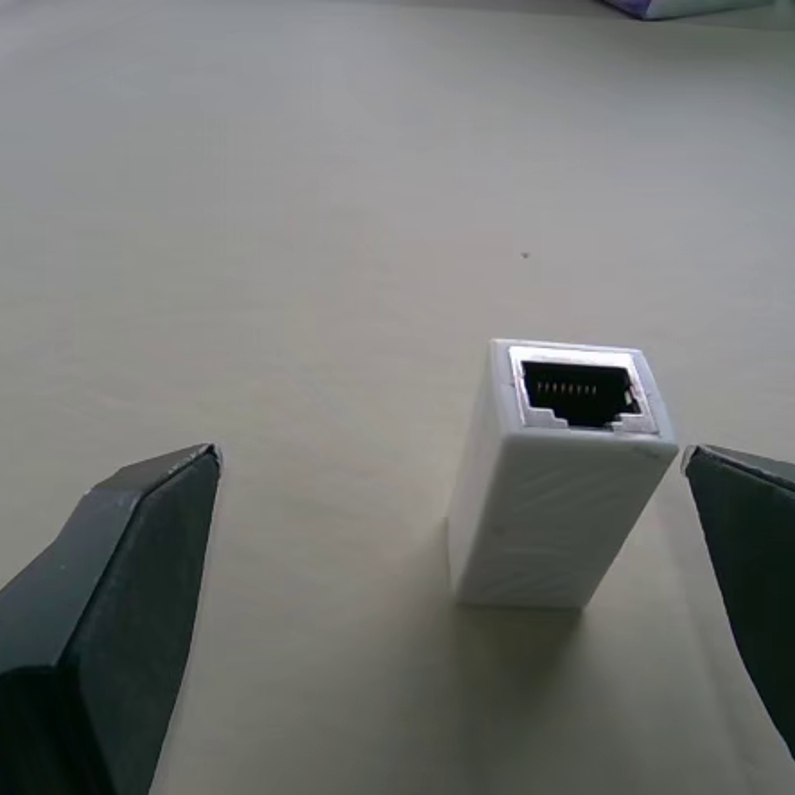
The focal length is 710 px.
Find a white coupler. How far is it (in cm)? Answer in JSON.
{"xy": [560, 476], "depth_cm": 9.0}
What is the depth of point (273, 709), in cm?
9.5
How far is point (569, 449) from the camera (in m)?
0.088
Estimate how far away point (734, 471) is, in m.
0.089
